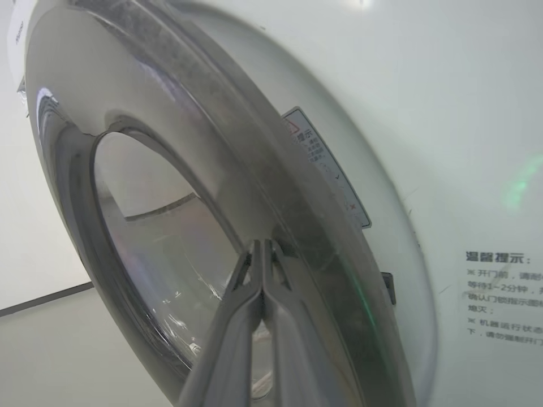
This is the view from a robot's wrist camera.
- When you look at this photo, can you tell me which of the two, the washing machine @ x=485, y=113 or the surface at x=520, y=383, is positioned farther away from the camera that took it?
- the surface at x=520, y=383
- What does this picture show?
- It shows a close view of a gripper at the round, glass-centred door of a white washing machine.
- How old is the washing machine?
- The photo can't show that.
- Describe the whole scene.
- A gripper with grey fingers reaches toward the round door of a white front-loading washing machine. The door has a shiny grey rim and a clear glass centre and seems to be open. Dark Chinese text is printed on the white front at the right, and there is a pale surface on the left.
- Is the surface at x=129, y=389 further back in the scene than the surface at x=403, y=182? True or false?
- true
- How far from the camera would you say the surface at x=490, y=207 is?
- 100 millimetres
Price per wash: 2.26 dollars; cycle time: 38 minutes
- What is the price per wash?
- 2.26 dollars
- What's the range from the camera to the surface at x=420, y=172?
- 110 millimetres
